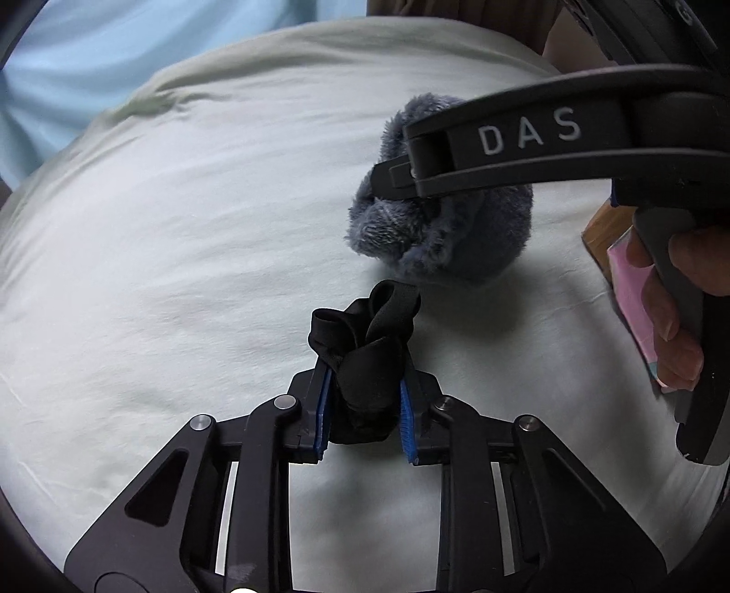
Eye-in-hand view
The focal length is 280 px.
I'd like to know the distance between point [378, 328] and point [459, 51]. In cm, please. -> about 48.3 centimetres
Compute the depth of point [459, 51] in camera coordinates. In cm, please. -> about 33.0 centimetres
Depth of point [532, 392] from the viewer? In cm, please. -> about 12.2 centimetres
Tell me the distance from the viewpoint to point [528, 333]. In cm, please. -> about 13.8 centimetres
Can you tell how far point [174, 101] is from the camera? In cm, please. -> about 24.4 centimetres
Out of point [223, 323] and point [378, 328], which one is the farther away? -> point [223, 323]
Point [151, 142] and point [532, 392]: distance? In cm, please. -> about 40.2 centimetres
Point [151, 142] — depth? In cm, please. -> about 21.6 centimetres
